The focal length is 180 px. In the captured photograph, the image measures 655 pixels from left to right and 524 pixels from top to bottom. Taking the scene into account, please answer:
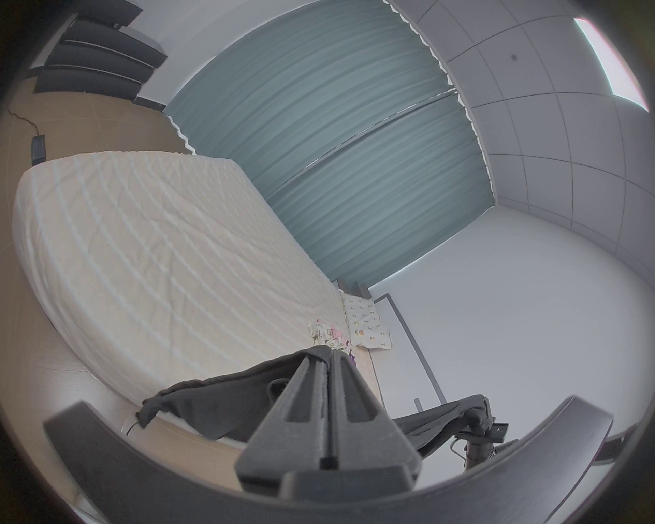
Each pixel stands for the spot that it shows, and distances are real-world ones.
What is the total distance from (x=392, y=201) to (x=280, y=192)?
1.22 metres

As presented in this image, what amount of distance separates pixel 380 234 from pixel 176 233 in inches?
75.68

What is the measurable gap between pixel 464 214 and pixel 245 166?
2.70 meters

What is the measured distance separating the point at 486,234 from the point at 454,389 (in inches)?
71.18

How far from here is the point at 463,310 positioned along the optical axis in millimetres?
1288

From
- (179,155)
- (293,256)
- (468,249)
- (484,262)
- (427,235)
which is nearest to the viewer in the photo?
(179,155)

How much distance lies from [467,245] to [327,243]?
5.581 ft

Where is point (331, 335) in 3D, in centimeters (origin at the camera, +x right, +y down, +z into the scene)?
(2.2, 41.0, 94.4)

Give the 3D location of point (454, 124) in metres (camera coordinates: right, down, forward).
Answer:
(1.472, -1.593, 1.428)

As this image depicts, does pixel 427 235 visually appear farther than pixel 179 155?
Yes

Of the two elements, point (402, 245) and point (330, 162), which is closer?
point (330, 162)

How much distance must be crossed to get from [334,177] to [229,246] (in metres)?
1.38

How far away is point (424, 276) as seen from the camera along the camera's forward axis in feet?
6.17

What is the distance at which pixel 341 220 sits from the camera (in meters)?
1.92

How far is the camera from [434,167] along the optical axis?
167.3 cm

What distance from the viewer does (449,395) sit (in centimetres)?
86.5

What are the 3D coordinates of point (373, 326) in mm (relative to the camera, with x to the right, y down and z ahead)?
(432, 599, 1556)

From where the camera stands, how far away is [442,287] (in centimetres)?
161.2

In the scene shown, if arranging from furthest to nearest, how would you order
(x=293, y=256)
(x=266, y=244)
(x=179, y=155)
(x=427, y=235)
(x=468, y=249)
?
(x=427, y=235) > (x=468, y=249) > (x=293, y=256) > (x=266, y=244) > (x=179, y=155)

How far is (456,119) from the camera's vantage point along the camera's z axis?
1400mm

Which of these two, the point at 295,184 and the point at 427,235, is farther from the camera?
the point at 427,235

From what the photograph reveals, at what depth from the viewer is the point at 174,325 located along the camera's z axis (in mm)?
331

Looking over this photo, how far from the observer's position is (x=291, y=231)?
76.05 inches
